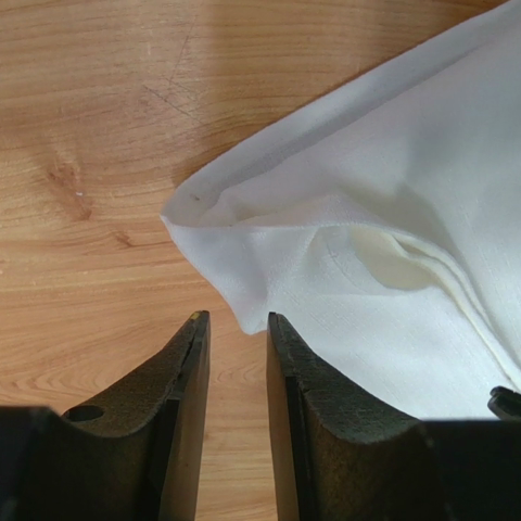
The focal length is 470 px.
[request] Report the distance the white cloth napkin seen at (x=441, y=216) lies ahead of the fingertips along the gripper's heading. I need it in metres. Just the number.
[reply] 0.054
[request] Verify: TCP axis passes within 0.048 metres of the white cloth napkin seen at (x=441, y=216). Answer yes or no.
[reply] No
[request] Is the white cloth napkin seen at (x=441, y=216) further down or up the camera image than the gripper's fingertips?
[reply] Up
